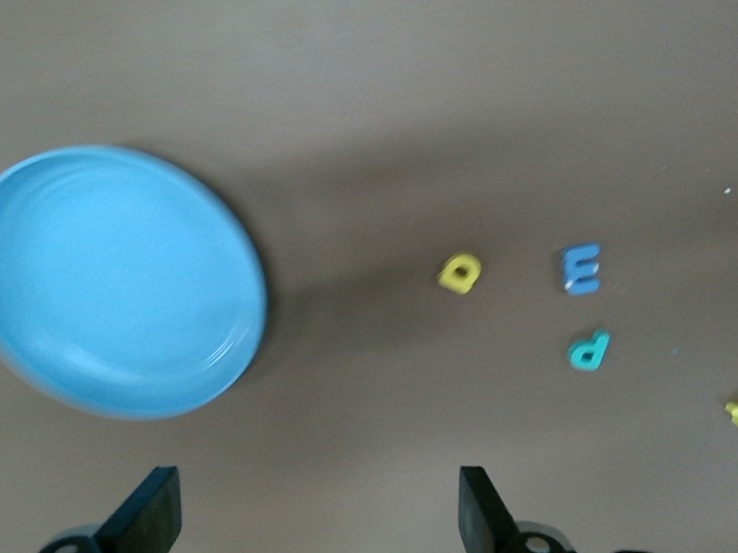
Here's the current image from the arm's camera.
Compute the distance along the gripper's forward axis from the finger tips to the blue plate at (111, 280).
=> 179 mm in the pointing direction.
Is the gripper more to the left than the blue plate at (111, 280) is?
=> No.
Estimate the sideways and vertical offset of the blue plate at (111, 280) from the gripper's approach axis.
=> You'd move 161 mm to the left and 60 mm up.
